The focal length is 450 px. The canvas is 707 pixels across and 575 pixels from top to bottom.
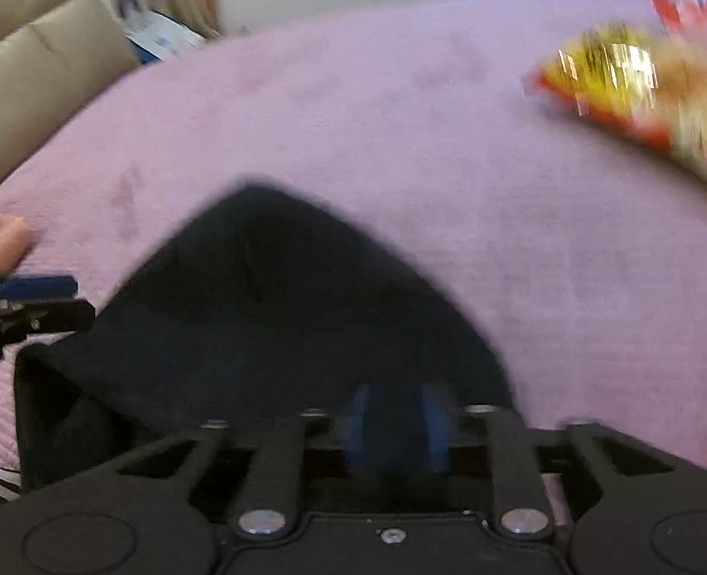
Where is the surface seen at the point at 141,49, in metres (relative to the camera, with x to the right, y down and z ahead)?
(-0.853, -0.915, 1.435)

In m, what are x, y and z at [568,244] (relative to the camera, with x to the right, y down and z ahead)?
(0.143, -0.029, 0.275)

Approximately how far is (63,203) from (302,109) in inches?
16.40

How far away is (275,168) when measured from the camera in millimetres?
453

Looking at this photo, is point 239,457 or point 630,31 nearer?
point 239,457

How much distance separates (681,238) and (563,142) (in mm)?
148

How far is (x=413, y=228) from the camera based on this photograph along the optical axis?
32.9cm

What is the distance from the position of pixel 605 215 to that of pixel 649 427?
0.162 metres

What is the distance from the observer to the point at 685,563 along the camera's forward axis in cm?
3.8

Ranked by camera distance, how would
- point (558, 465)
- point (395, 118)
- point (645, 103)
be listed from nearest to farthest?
1. point (558, 465)
2. point (645, 103)
3. point (395, 118)

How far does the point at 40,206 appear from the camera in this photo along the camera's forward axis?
63.7 centimetres

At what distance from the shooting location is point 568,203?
0.985ft

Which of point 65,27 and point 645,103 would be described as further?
point 65,27

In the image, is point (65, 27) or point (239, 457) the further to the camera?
point (65, 27)

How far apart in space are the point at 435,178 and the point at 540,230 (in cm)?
10.9

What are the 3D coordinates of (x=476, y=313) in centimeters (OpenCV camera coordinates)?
(7.4, 1.6, 26.2)

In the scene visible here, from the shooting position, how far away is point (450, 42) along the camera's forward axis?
1.956ft

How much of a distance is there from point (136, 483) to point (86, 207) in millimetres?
618

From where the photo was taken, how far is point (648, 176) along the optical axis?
0.966ft

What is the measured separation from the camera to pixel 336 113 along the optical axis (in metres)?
0.507

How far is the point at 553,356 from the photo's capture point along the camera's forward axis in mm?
226

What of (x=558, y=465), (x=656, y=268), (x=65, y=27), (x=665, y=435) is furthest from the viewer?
(x=65, y=27)

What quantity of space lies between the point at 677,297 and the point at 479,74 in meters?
0.380
